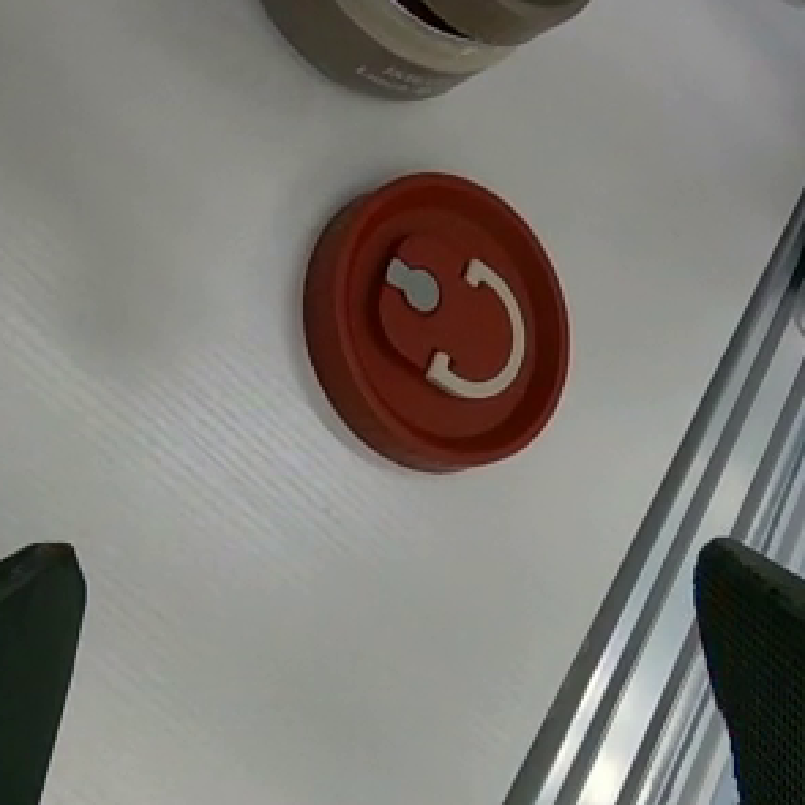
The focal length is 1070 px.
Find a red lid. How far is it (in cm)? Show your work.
Location: (432, 296)
Edge pixels: (389, 183), (482, 462)
Size in pixels = sqrt((482 - 389)**2 + (462 - 183)**2) = 294 px
True size ~ 11.0 cm
Distance = focal length * true size / size in pixels = 1070 * 11.0 / 294 = 40.0 cm
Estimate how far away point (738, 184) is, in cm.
54.9
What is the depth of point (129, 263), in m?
0.355
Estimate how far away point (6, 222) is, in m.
0.333
